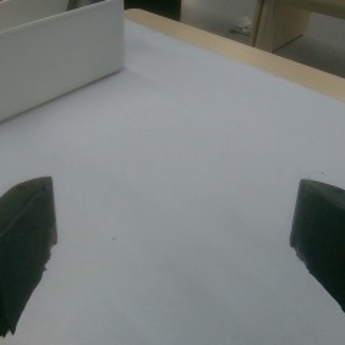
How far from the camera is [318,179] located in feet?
0.938

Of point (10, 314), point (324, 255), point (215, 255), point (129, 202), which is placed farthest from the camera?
point (129, 202)

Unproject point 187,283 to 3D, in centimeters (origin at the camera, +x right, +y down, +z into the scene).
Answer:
(1.0, 7.6, 21.5)

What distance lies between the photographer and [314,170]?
29.3cm

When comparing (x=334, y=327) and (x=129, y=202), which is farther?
(x=129, y=202)

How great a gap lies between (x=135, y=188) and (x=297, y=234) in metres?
0.188

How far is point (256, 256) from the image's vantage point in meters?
0.231

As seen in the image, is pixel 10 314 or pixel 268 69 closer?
pixel 10 314

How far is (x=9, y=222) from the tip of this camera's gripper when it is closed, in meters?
0.058

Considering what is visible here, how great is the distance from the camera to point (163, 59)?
1.460ft

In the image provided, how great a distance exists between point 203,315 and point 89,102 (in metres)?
0.268

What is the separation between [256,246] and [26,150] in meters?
0.235

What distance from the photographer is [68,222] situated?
247mm

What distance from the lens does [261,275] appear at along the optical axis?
0.221 m

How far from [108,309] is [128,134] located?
181 millimetres

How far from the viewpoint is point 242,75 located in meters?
0.413

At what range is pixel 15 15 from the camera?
0.379 meters

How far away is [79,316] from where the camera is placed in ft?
0.646

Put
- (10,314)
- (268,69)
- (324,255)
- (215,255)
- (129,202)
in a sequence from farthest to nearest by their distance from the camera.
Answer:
(268,69) → (129,202) → (215,255) → (324,255) → (10,314)

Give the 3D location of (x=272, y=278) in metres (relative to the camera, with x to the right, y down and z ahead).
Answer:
(0.067, 0.072, 0.219)

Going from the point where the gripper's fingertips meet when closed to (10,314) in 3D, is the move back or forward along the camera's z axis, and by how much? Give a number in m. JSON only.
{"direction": "back", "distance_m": 0.048}

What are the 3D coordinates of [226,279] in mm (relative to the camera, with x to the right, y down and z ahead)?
(36, 74, 218)

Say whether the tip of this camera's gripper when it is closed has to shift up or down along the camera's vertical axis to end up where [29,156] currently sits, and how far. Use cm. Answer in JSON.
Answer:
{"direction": "up", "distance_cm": 2.3}

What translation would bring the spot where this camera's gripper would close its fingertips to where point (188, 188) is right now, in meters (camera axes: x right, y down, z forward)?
(0.015, 0.008, 0.163)

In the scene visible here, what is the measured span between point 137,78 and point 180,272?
0.275 metres

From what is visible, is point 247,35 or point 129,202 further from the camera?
point 247,35

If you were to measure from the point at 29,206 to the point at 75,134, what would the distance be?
0.865 ft
